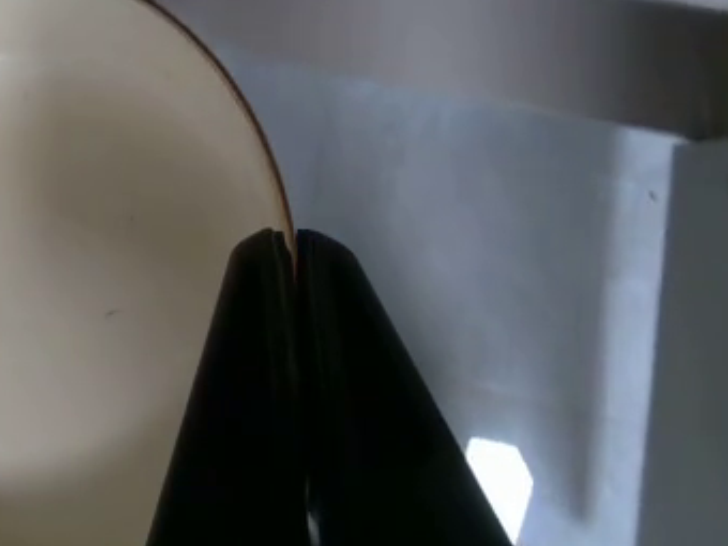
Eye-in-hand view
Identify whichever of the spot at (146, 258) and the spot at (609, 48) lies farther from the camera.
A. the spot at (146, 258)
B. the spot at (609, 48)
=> B. the spot at (609, 48)
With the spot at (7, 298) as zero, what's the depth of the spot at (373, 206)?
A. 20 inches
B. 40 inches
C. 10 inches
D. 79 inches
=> A. 20 inches
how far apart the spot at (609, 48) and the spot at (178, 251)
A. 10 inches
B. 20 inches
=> B. 20 inches
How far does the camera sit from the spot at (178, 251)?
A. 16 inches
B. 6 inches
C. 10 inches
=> B. 6 inches
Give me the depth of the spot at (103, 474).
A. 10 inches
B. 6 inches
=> B. 6 inches
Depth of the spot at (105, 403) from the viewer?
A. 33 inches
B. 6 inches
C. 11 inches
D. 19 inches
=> B. 6 inches
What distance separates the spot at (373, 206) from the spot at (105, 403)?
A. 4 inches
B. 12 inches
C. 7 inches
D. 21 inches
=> D. 21 inches
